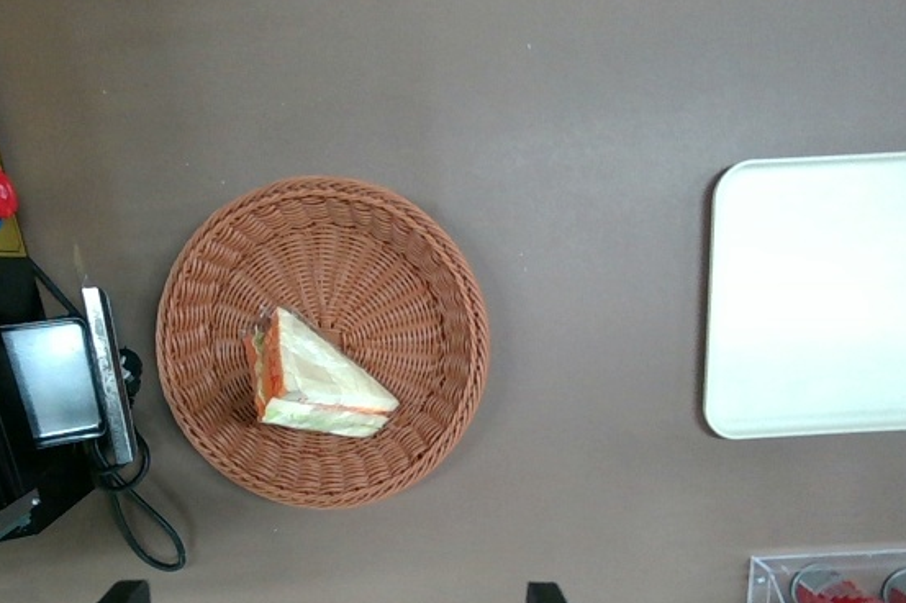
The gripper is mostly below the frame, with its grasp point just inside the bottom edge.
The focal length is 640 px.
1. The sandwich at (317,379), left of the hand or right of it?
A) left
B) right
A) left
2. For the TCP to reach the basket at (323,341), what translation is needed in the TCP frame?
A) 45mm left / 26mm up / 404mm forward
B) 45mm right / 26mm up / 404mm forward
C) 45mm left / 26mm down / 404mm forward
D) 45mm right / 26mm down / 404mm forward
A) 45mm left / 26mm up / 404mm forward
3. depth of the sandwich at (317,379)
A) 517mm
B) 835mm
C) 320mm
A) 517mm
